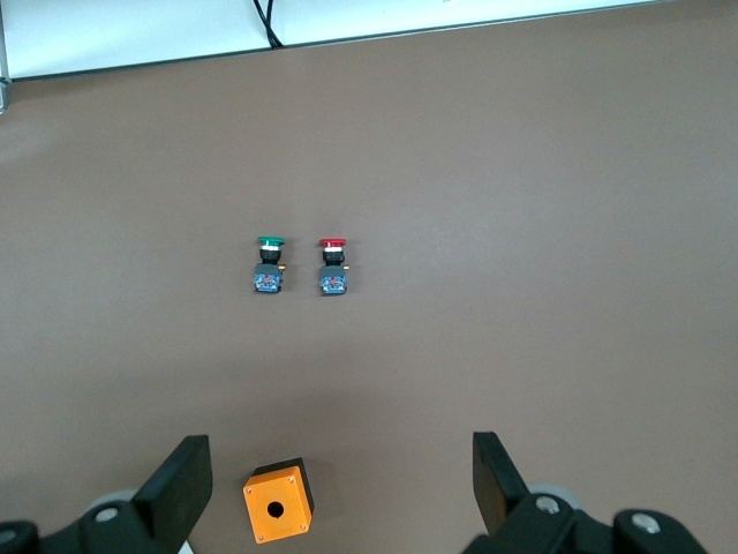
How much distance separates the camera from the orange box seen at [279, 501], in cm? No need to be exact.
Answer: 59
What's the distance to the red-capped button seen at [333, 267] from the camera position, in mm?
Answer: 625
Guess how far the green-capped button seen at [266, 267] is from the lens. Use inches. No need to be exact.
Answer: 25
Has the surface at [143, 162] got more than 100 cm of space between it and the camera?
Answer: No.
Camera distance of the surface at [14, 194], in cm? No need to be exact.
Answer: 66
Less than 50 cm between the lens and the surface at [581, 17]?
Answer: No.
